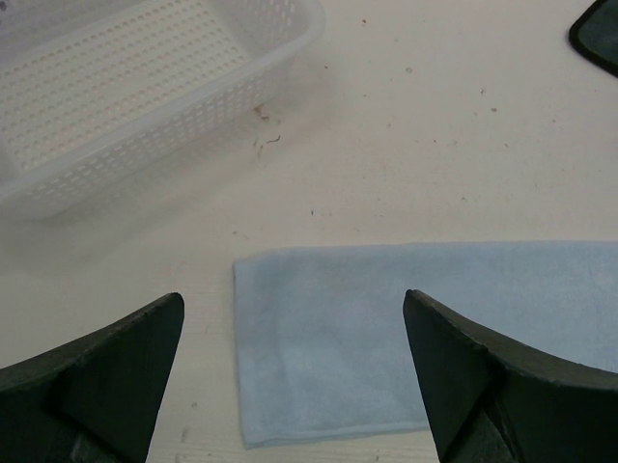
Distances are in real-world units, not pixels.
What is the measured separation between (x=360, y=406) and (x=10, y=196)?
12.06 inches

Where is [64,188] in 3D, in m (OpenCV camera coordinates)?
(-0.205, -0.038, 0.304)

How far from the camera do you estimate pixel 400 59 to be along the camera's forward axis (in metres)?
0.444

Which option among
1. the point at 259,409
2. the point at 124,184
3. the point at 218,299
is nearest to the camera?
the point at 259,409

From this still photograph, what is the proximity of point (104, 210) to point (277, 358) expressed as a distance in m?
0.216

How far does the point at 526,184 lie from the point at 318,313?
0.264 m

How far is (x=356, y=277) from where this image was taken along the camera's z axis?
1.159 ft

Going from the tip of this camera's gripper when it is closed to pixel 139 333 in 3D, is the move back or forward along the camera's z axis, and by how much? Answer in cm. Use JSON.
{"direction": "back", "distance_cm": 4.0}

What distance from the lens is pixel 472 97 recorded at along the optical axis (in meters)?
0.434

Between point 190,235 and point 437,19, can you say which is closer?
point 190,235

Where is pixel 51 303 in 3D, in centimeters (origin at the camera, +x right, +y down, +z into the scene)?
(-23.3, 6.1, 32.9)

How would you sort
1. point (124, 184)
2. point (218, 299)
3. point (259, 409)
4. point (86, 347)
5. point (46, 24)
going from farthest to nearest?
point (46, 24)
point (124, 184)
point (218, 299)
point (259, 409)
point (86, 347)

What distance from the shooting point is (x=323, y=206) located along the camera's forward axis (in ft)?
1.234

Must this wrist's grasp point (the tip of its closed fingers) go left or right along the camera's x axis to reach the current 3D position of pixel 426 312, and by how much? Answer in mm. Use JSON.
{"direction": "right", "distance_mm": 45}

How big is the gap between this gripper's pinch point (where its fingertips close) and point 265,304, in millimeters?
200

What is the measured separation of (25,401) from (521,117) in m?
0.494

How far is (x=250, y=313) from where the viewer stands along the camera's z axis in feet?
1.107

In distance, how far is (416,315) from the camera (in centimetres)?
13.3

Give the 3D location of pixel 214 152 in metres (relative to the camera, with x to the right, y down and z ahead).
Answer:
(-0.103, -0.084, 0.387)

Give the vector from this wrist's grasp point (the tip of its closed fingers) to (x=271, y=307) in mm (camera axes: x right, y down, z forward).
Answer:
(-31, 41, 192)

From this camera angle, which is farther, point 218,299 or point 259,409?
point 218,299

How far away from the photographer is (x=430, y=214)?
382 millimetres

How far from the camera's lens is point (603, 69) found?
0.463 m

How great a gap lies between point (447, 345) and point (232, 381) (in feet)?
0.846

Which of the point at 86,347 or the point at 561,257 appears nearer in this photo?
the point at 86,347

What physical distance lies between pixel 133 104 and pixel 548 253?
1.494 feet

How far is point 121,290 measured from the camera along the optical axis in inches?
13.24
